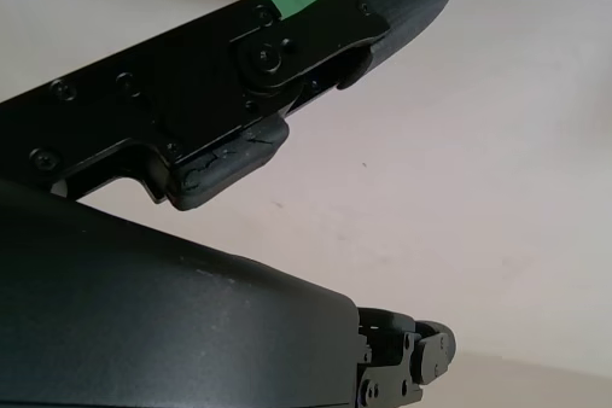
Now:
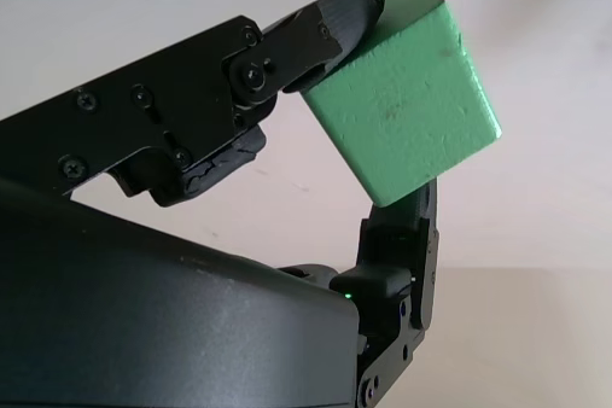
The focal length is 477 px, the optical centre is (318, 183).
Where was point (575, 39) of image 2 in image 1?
out of view
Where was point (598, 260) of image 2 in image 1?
out of view
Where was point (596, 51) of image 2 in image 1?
out of view
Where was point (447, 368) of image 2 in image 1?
out of view
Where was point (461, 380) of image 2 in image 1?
out of view
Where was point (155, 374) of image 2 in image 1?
on the gripper
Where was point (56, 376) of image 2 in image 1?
on the gripper
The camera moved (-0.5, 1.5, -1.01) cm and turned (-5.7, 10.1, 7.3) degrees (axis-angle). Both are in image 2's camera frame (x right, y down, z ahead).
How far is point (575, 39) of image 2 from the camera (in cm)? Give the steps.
Match in image 1: out of view, so can't triangulate
Depth by eye ~ 31.9 cm
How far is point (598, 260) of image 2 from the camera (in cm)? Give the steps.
Match in image 1: out of view, so can't triangulate
Depth by eye ~ 64.7 cm
